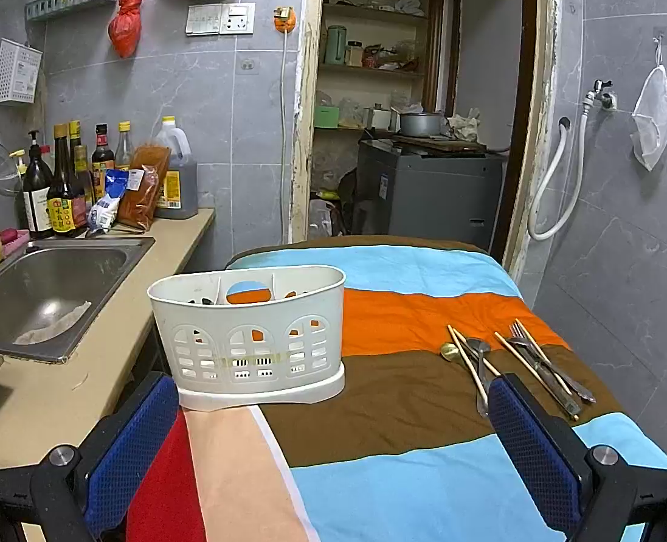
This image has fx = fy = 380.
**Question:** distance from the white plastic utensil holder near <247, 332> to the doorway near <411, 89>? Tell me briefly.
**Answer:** I get 2.238 metres.

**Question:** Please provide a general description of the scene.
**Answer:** The photo shows a domestic kitchen with grey wall tiles, a counter with a sink and bottles, and a doorway leading to a cluttered storage area. In the foreground, a surface covered with a multicoloured striped cloth holds a white perforated basket and a scattering of cutlery and chopsticks. Two dark gripper fingers with blue pads are visible at the lower edges.

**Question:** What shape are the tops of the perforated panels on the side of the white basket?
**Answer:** Rounded arches.

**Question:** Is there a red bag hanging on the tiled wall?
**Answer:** Yes, there is.

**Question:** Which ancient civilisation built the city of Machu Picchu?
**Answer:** Machu Picchu was built by the Inca civilisation.

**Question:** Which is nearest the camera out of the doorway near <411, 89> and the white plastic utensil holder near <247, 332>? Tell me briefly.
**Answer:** Looks like the white plastic utensil holder.

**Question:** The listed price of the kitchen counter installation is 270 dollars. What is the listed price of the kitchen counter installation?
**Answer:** The listed price is 270 dollars.

